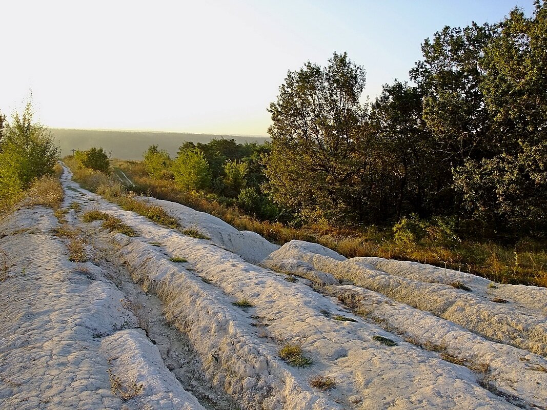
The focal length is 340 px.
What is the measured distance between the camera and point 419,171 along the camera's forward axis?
20906 mm

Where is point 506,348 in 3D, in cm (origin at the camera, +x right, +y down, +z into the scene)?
(447, 275, 650)

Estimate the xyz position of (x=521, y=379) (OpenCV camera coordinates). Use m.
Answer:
(4.06, 2.86, 5.56)

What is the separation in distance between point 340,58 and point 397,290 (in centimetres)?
1689

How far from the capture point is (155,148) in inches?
2552

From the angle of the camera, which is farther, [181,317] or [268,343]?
[181,317]

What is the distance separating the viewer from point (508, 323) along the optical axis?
7512mm

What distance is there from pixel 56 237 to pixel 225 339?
1055 centimetres

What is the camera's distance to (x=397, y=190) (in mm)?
23281

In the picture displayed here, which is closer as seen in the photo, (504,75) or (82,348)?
(82,348)

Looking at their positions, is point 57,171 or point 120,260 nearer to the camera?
point 120,260

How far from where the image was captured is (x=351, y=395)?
5.28 metres

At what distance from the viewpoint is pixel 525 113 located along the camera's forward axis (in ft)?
48.2

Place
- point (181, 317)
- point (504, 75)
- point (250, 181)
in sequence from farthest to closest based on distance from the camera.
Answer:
point (250, 181), point (504, 75), point (181, 317)

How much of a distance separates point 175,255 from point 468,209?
1438 cm

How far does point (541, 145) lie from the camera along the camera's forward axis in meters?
13.9

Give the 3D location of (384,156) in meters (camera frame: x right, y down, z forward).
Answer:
(7.08, -3.13, 21.70)

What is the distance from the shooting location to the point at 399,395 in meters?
5.20

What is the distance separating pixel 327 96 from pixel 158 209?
12.9m

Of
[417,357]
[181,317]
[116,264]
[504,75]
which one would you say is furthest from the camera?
[504,75]

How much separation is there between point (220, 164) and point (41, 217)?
3962cm

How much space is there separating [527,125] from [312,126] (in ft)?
39.1

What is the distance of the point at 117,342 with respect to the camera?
675 centimetres
